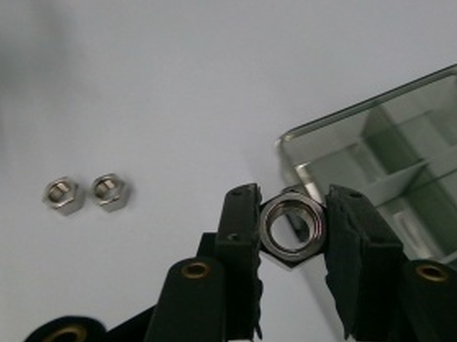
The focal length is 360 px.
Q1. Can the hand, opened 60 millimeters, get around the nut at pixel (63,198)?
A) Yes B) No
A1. A) Yes

